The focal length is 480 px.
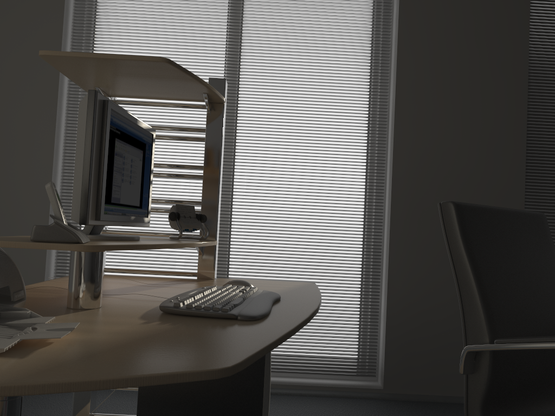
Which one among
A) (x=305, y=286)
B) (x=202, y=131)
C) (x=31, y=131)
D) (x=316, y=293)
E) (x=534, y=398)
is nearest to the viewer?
(x=534, y=398)

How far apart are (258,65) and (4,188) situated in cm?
167

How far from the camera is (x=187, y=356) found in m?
0.79

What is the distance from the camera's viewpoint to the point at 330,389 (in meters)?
2.80

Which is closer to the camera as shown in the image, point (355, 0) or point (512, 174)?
point (512, 174)

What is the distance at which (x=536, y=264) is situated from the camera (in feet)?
4.51

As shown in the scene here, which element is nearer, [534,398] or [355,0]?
[534,398]

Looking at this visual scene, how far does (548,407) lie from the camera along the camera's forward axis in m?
1.30

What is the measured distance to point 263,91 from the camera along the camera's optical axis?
3.05 m

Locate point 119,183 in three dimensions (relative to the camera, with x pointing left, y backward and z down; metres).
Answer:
(0.49, -1.49, -0.08)

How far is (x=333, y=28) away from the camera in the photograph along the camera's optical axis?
117 inches

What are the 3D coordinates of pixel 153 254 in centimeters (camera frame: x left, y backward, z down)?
(74, -287, 28)

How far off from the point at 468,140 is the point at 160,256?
200 cm

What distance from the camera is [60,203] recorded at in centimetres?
121

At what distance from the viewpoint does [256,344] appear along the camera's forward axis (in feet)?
2.96

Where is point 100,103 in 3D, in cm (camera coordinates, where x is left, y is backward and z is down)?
(50, -136, -30)

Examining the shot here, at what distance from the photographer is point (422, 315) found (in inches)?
111

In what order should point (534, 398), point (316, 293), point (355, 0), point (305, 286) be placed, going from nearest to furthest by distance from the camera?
1. point (534, 398)
2. point (316, 293)
3. point (305, 286)
4. point (355, 0)

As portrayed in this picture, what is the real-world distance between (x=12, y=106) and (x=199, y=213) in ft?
5.31

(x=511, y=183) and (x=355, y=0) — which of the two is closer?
(x=511, y=183)

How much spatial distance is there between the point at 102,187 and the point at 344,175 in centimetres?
192

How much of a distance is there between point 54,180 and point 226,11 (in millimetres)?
1497

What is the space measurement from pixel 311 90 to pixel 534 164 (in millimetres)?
1447
